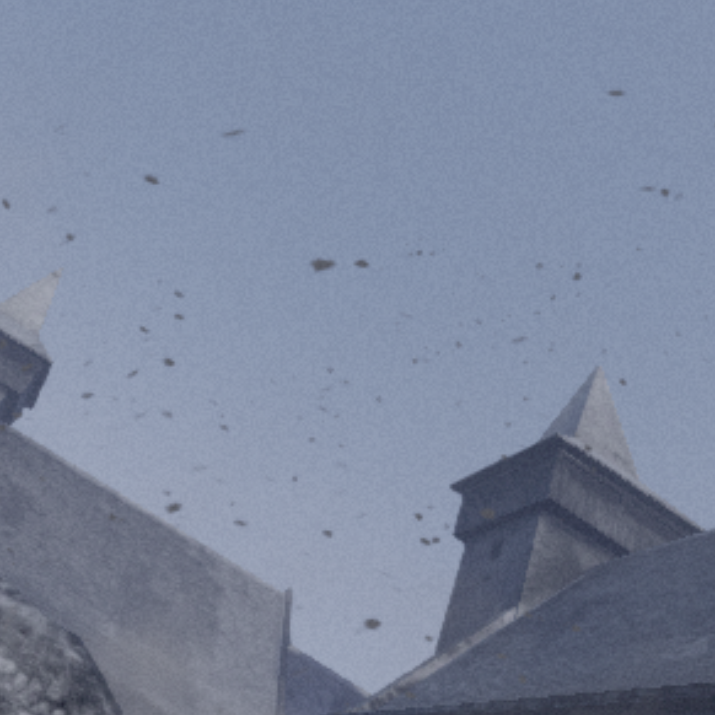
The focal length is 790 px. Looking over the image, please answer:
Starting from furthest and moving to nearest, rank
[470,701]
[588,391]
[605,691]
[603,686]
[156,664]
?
[588,391], [156,664], [470,701], [603,686], [605,691]

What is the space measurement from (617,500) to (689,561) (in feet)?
16.2

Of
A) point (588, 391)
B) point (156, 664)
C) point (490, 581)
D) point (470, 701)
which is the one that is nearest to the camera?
point (470, 701)

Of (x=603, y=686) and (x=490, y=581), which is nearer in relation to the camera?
(x=603, y=686)

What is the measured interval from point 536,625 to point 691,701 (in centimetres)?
770

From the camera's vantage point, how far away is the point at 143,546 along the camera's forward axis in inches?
1070

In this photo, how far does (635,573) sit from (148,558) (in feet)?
51.5

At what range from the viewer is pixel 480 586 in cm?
2109

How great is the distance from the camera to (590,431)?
2360 cm

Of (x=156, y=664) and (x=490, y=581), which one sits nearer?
(x=490, y=581)

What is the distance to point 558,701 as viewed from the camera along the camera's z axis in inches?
445

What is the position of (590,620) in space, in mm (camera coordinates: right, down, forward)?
(3817, 4511, 15702)

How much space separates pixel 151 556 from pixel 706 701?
20.6 meters

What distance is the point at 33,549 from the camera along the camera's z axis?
23.6 m

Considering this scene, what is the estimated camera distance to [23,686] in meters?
4.88

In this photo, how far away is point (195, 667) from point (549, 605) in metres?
11.3

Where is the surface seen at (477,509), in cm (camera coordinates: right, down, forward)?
(287, 393, 2289)

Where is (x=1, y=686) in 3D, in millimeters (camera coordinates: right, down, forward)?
(-2269, 2058, 4812)

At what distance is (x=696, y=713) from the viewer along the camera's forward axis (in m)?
10.2

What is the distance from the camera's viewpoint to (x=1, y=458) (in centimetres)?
2585

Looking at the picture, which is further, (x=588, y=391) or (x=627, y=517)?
(x=588, y=391)

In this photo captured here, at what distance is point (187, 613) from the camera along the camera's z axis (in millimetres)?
26032

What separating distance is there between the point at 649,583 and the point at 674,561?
111 cm
